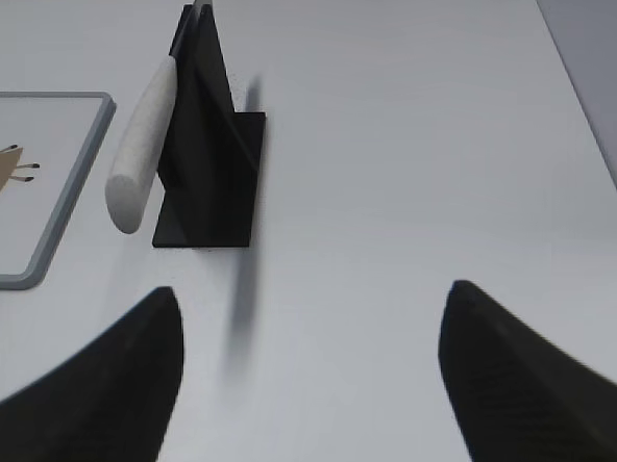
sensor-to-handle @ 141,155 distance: 27.3 cm
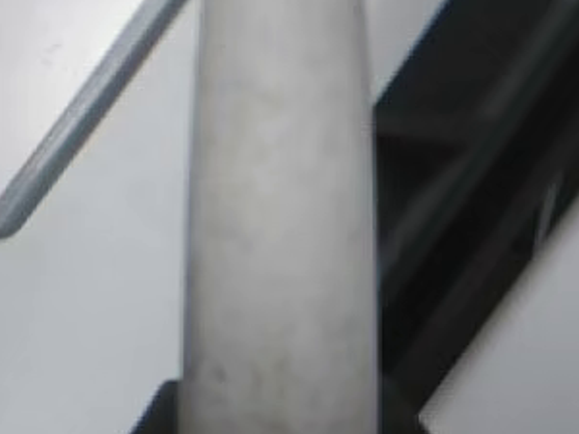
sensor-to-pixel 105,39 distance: 34.5 cm
